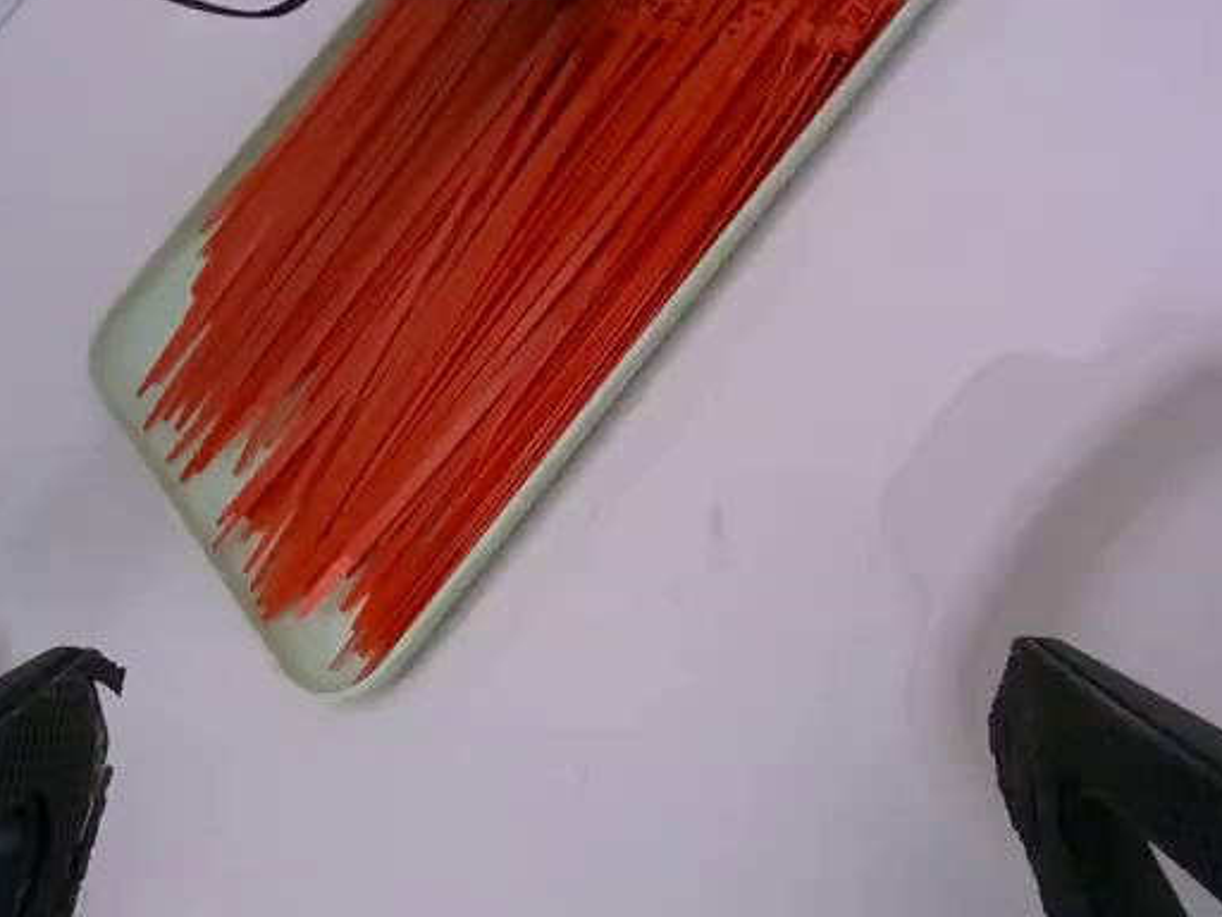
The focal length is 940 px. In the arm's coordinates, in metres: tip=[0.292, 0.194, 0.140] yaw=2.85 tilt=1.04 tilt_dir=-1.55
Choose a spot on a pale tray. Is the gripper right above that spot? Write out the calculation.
Pale tray: at (144, 328)
Going straight down, the gripper lands at: (887, 803)
Offset right in the image ≈ -0.307 m
Offset up in the image ≈ 0.217 m
Image right, in the arm's axes = (cos(yaw), sin(yaw)) = (cos(2.85), sin(2.85)) = (-0.958, 0.287)
Image up, in the arm's axes = (-sin(yaw), cos(yaw)) = (-0.287, -0.958)
Move = offset right × image right + offset up × image up = -0.307 × (-0.958, 0.287) + 0.217 × (-0.287, -0.958) = (0.232, -0.296) m
Goal = tip + move = (0.292, 0.194) + (0.232, -0.296) = (0.524, -0.102) m
Length of the move = √(0.232² + (-0.296)²) = 0.376 m
Lined up (within 0.02 m)? 0.376 ≥ 0.02, so no
